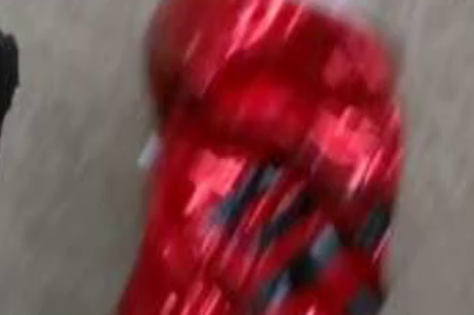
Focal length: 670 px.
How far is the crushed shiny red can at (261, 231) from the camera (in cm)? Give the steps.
Real size: about 4.6 cm
Endpoints: (144, 219), (388, 244)
Apparent size = sqrt((388 - 144)^2 + (244 - 219)^2) = 245 px
Depth = focal length * real size / apparent size = 670 * 4.6 / 245 = 12.6 cm
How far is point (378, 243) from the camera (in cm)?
12.7
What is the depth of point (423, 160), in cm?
17.2
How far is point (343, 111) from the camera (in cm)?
12.5
